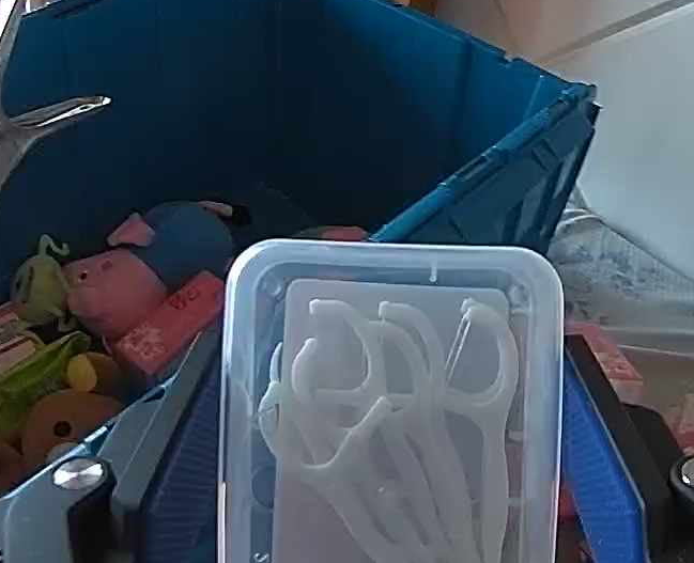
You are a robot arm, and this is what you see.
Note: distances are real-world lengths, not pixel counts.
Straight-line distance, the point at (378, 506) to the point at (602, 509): 3.5 centimeters.
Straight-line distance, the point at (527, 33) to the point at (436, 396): 78.8 centimeters.
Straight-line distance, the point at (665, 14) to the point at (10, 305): 76.4 centimeters.
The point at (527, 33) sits 78.3 centimeters from the camera.
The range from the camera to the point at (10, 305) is 59.6 centimeters.
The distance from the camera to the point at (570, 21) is 72.7 centimeters.
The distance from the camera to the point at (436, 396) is 10.5 centimeters.
